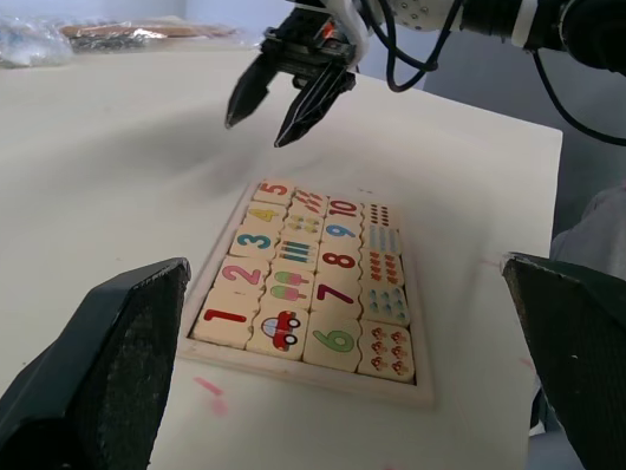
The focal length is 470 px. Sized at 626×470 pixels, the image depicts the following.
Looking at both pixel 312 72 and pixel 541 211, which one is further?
pixel 541 211

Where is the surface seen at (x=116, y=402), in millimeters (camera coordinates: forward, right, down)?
(65, -28, 23)

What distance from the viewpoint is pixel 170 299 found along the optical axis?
3.60 inches

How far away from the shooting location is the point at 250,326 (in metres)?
0.236

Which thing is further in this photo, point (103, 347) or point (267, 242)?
point (267, 242)

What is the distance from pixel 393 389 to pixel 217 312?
0.095 m

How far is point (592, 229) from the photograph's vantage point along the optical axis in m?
0.853

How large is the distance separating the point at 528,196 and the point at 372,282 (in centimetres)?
26.7

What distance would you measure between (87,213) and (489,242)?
29.5cm

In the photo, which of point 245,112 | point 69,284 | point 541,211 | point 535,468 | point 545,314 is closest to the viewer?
point 545,314

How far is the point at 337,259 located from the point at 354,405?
109mm

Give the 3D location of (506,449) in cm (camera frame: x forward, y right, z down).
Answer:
(20.8, 8.5, 9.5)

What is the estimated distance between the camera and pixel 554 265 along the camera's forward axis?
0.294 ft

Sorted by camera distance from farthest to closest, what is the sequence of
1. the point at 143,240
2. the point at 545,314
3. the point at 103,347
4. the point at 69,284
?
1. the point at 143,240
2. the point at 69,284
3. the point at 545,314
4. the point at 103,347

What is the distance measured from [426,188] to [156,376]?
1.271 ft

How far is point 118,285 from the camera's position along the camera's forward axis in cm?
7.7

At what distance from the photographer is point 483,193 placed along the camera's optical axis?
17.91 inches

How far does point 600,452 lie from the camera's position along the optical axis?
0.237 ft

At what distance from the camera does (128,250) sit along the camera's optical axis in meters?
0.271

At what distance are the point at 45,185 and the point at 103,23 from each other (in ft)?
1.748

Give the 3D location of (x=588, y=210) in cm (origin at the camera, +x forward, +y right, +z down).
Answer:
(88.6, 52.4, -4.6)

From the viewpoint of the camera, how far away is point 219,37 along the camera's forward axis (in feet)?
2.657

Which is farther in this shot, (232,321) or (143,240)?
(143,240)
